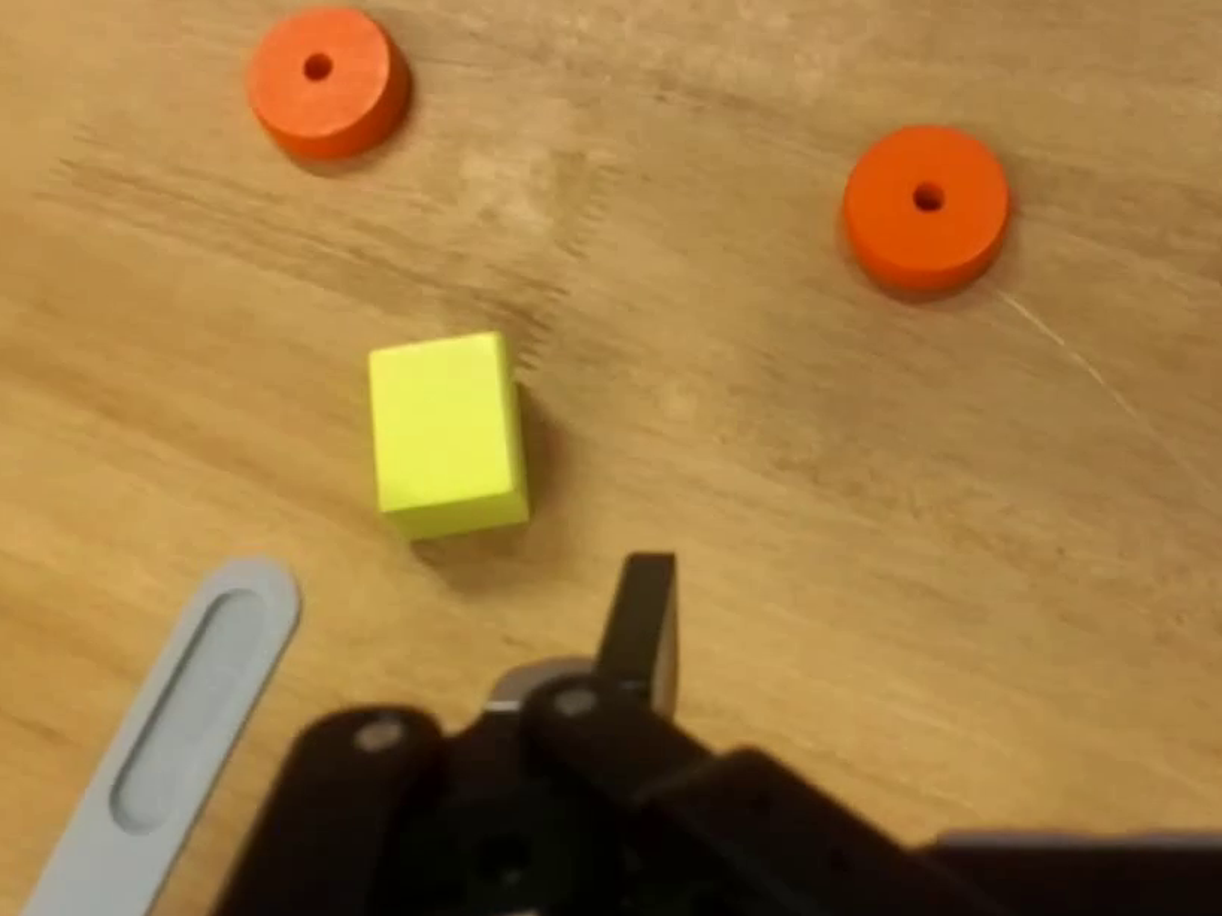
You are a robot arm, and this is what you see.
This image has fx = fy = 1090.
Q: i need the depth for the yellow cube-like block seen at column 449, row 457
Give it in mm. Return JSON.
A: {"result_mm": 217}
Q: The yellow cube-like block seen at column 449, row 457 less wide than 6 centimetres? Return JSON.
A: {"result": true}
